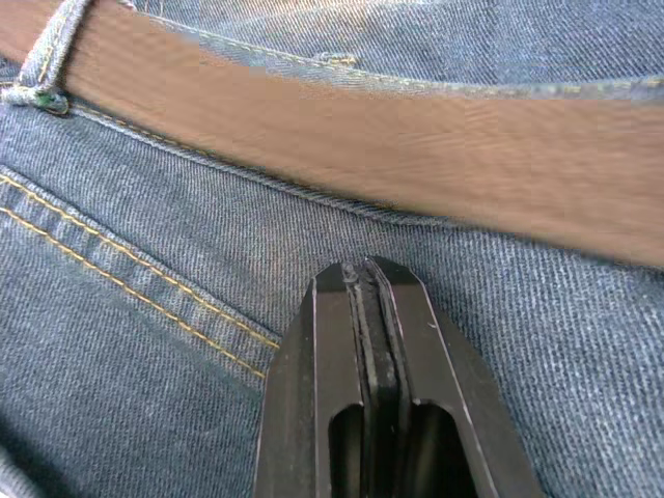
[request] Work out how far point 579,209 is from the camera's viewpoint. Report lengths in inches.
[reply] Roughly 3.2 in.
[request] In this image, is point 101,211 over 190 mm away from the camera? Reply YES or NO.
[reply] NO.
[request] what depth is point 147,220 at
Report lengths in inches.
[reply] Roughly 4.1 in from the viewpoint.
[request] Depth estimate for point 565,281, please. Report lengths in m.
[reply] Maybe 0.082 m.
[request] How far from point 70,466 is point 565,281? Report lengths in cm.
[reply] Just about 11.1 cm.
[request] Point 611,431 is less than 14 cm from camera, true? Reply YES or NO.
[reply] YES.
